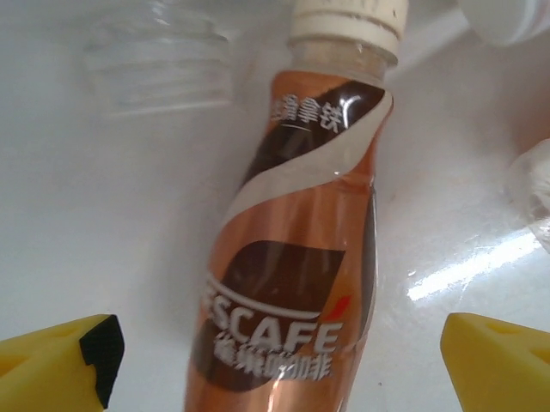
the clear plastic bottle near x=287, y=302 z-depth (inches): 3.5
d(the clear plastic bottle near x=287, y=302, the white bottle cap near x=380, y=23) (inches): 3.0
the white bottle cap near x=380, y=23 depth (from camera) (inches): 3.4
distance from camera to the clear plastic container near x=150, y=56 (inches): 3.3
